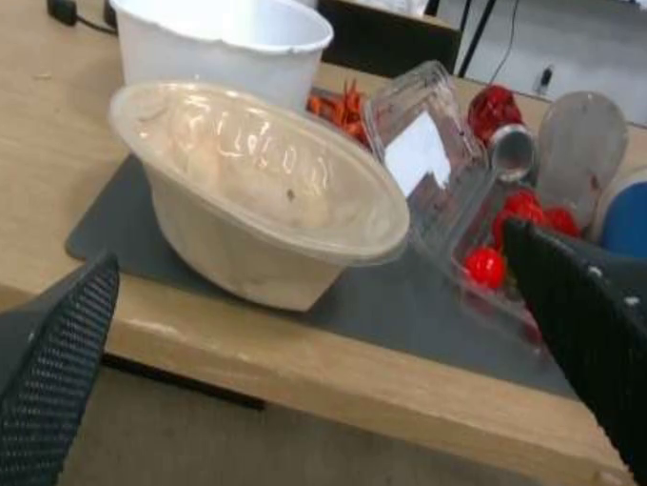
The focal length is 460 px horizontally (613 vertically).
1. how wide the beige bowl at (273, 202) is? Answer in mm. Digits only.
145
2. Quick one: depth of the beige bowl at (273, 202)? Answer in mm. Digits only.
330
